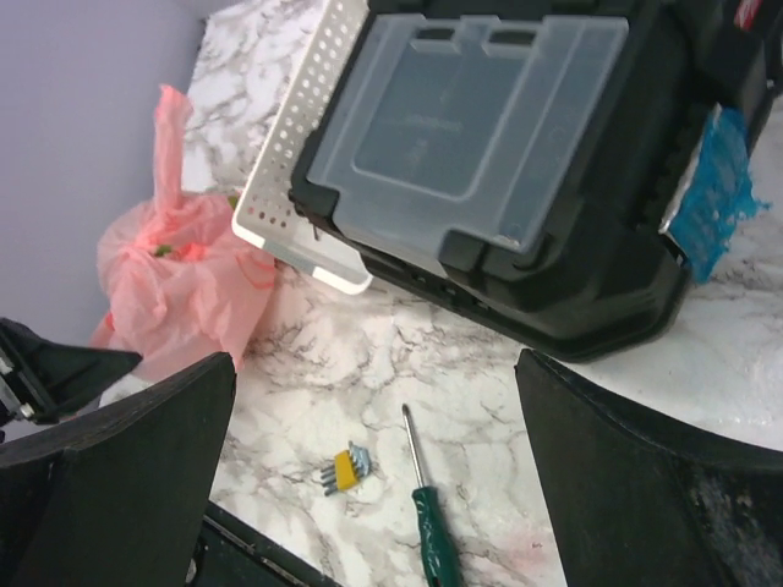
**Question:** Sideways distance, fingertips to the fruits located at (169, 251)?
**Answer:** Left: 238 mm

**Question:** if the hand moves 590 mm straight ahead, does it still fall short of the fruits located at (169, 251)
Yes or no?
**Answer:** No

